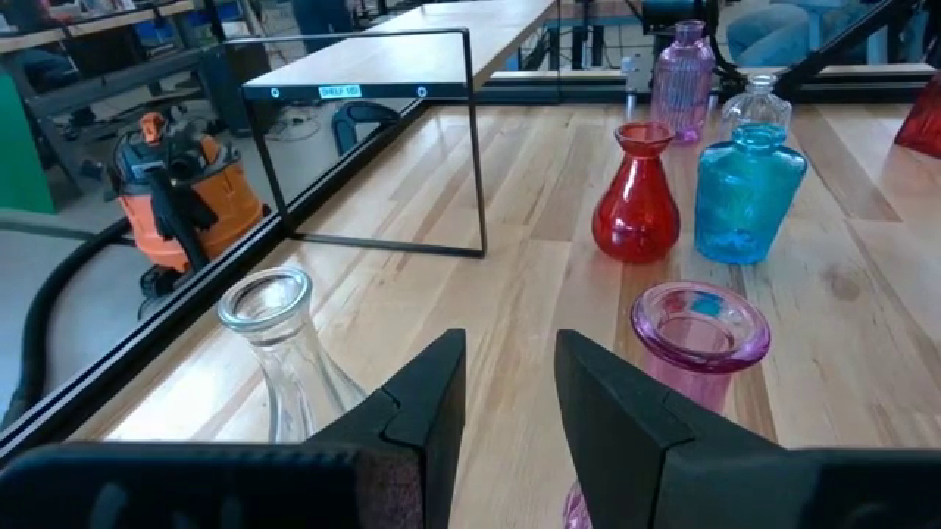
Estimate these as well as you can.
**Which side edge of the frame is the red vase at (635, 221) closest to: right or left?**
Right

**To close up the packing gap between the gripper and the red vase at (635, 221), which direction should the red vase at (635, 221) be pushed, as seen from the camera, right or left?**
Left

